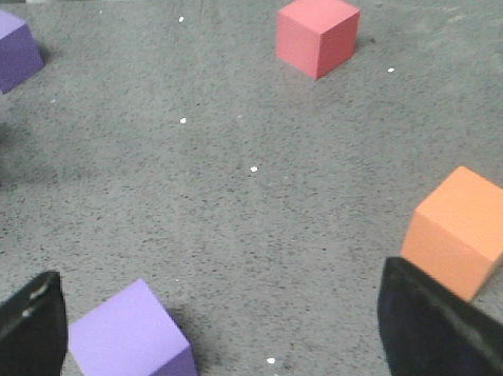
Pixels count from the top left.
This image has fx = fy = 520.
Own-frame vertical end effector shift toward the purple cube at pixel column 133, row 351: Down
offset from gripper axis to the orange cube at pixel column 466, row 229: 17cm right, then 10cm down
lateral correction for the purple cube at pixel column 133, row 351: Left
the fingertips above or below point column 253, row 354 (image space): Above
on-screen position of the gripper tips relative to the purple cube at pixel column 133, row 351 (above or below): Above
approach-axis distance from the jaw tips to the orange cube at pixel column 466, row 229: 22cm
